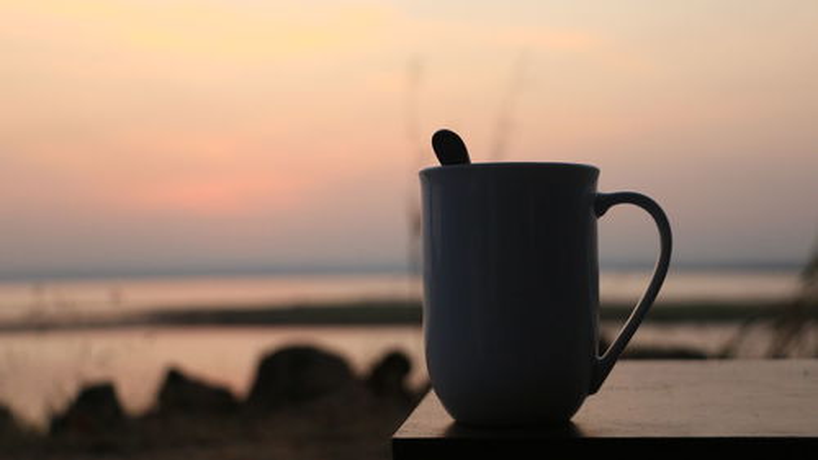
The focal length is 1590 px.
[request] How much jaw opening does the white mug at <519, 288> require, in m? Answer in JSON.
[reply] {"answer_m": 0.117}
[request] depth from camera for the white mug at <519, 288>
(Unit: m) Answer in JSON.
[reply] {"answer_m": 0.711}
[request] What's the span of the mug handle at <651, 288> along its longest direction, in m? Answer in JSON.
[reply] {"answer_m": 0.094}
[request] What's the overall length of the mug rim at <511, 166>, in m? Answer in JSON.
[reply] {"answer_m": 0.079}
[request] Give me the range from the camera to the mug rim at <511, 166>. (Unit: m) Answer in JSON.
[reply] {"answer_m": 0.707}
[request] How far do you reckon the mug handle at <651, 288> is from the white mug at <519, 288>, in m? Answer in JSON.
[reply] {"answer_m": 0.068}
